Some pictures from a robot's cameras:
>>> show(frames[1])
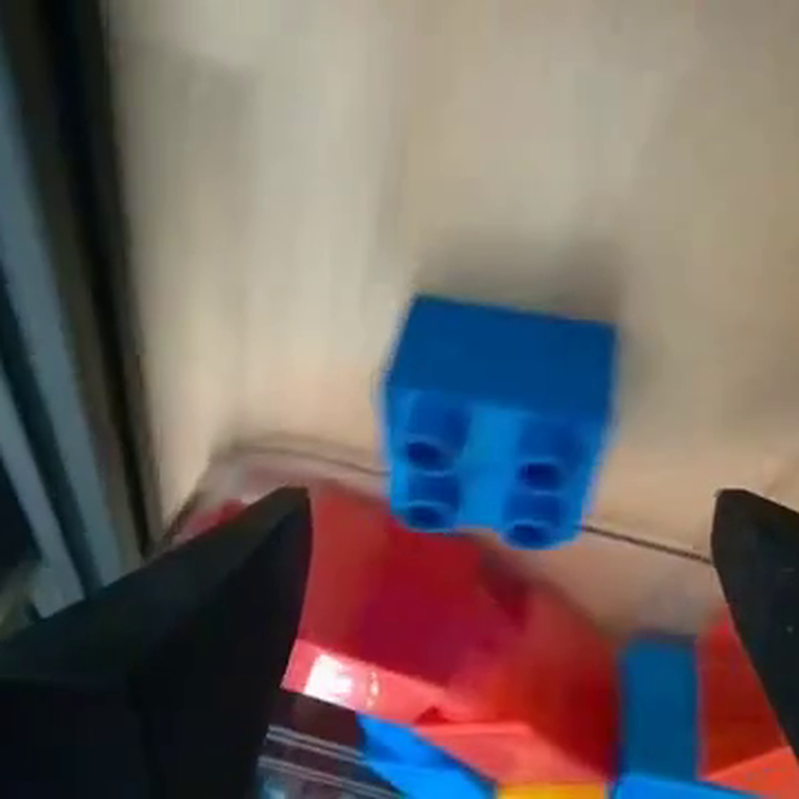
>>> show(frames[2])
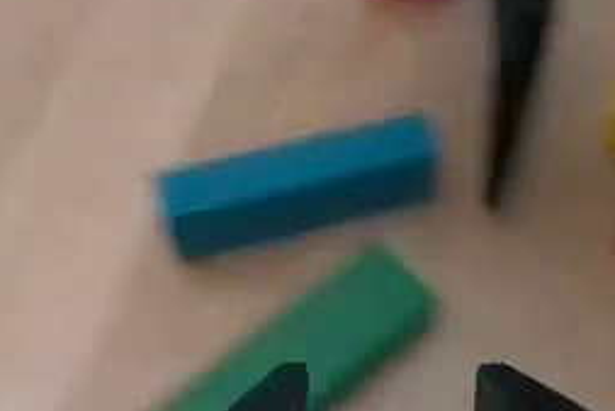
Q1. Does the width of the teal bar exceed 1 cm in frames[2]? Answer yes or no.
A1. yes

